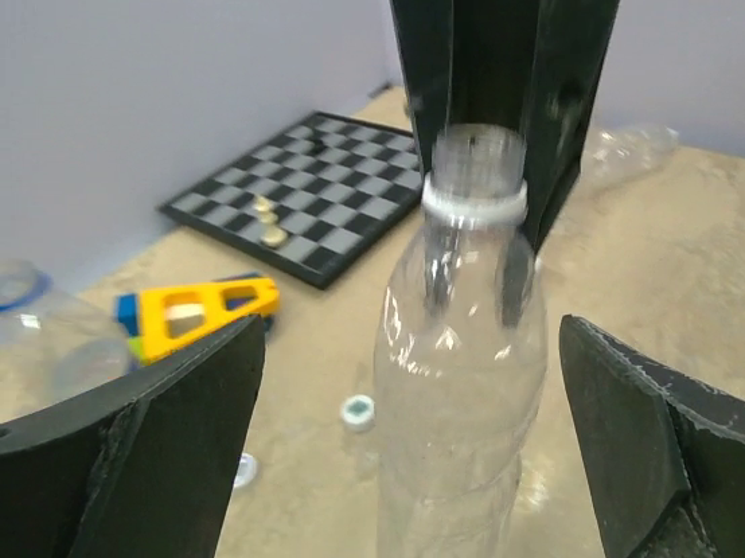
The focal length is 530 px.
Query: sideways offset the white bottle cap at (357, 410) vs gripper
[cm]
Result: Left: 6.3 centimetres.
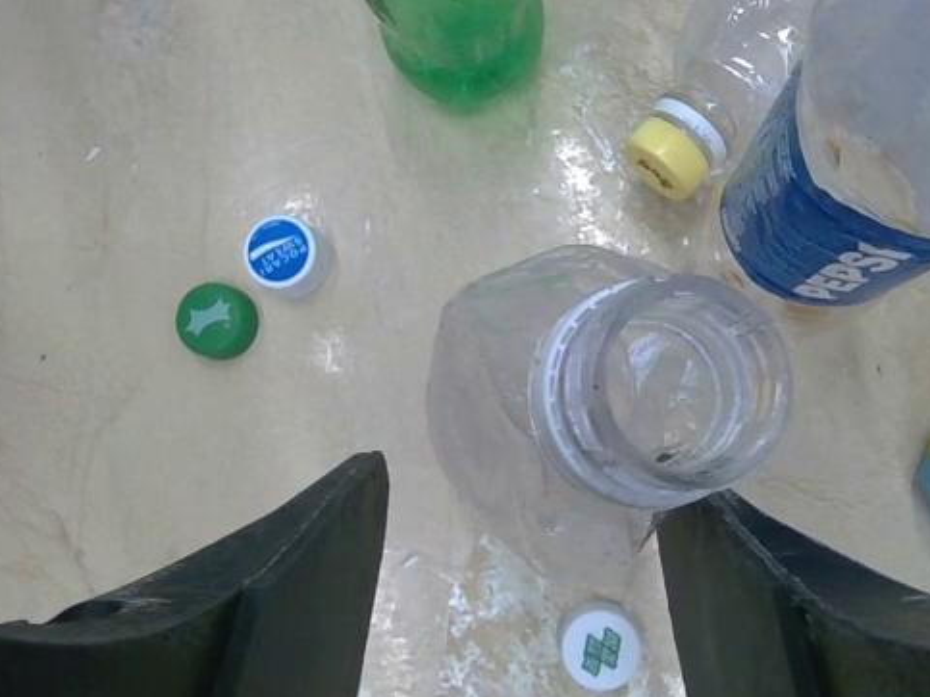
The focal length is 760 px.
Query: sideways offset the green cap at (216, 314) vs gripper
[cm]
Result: Left: 11.8 centimetres.
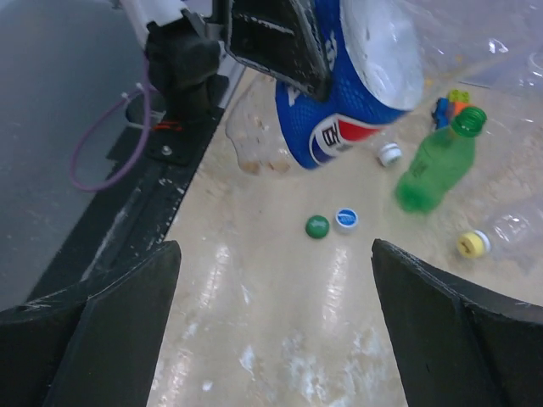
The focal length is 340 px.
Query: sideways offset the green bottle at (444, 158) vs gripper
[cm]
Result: Right: 18.4 centimetres.
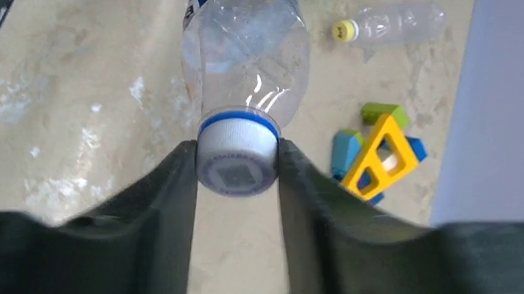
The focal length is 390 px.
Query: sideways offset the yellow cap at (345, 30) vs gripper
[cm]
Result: Right: 14.1 centimetres.
